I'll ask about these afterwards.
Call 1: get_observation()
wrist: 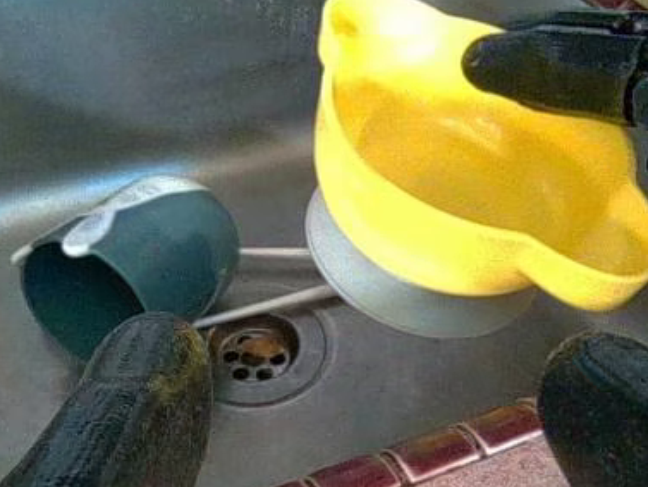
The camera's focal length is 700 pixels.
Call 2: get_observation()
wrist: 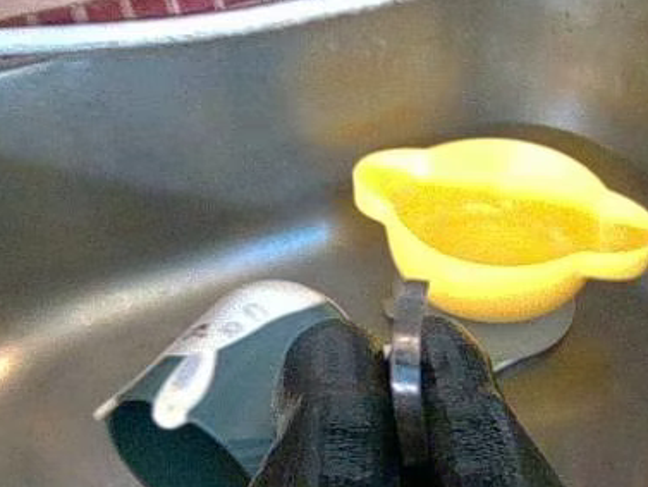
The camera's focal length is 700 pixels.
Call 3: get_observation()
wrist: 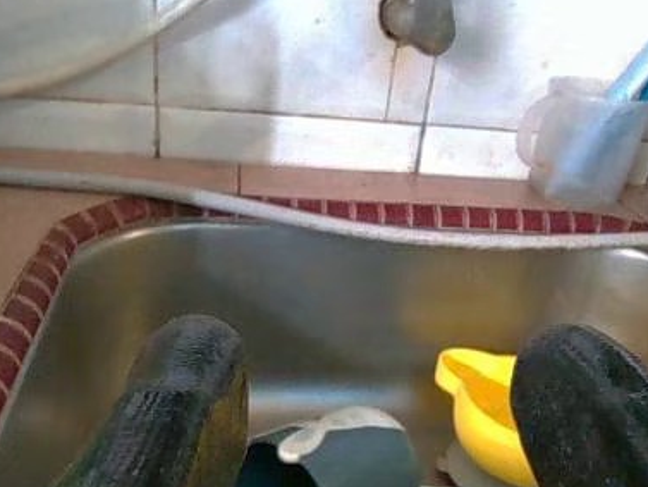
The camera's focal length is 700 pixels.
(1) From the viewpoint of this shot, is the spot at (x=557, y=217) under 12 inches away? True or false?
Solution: False
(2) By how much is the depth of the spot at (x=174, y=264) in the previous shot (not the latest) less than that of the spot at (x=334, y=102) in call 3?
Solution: 5.5 inches
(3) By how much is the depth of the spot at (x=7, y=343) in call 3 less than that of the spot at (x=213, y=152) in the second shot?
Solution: 2.3 inches
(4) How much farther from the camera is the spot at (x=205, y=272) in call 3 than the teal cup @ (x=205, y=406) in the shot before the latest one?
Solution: 7.8 inches
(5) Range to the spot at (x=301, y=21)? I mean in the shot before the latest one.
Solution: 12.1 inches
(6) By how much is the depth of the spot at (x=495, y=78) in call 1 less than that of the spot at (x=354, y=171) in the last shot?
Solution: 11.0 inches
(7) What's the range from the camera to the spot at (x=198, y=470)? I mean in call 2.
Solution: 11.4 inches
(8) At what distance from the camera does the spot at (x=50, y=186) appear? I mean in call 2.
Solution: 12.9 inches
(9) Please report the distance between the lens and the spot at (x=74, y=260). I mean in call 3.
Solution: 14.8 inches
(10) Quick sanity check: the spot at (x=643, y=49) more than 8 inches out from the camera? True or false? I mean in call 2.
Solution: True
